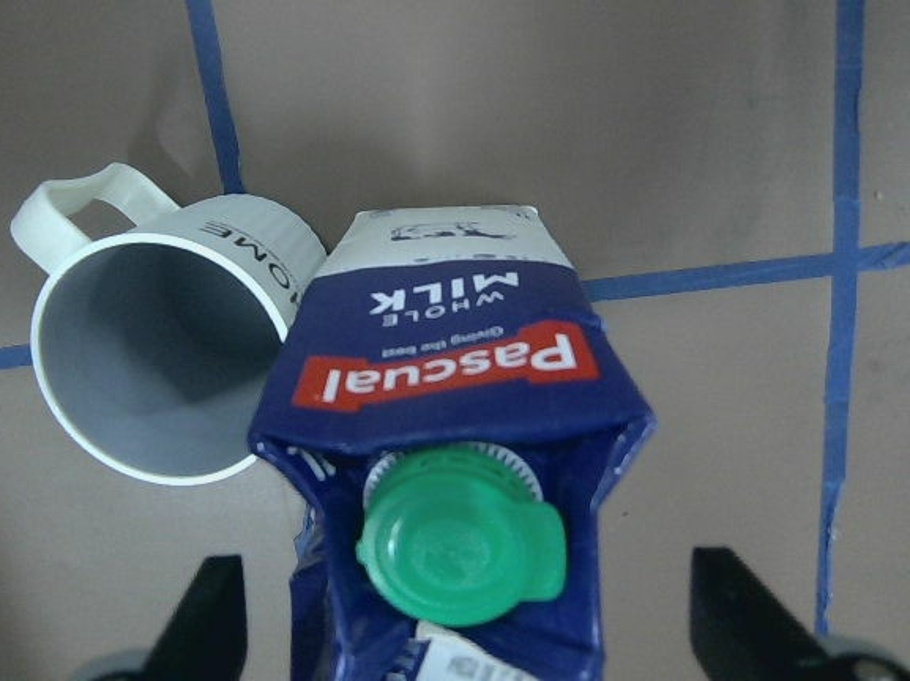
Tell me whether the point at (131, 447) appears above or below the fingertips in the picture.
The point at (131, 447) appears above the fingertips in the picture.

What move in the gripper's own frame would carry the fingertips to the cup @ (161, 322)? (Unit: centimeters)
Measured from the fingertips in gripper coordinates, the cup @ (161, 322) lies 11.4cm to the left, 3.3cm up and 14.7cm forward.

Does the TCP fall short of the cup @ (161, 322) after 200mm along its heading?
No.

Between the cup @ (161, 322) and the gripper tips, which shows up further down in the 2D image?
The gripper tips are further down in the 2D image.

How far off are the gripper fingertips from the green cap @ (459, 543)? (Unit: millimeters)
41mm away.

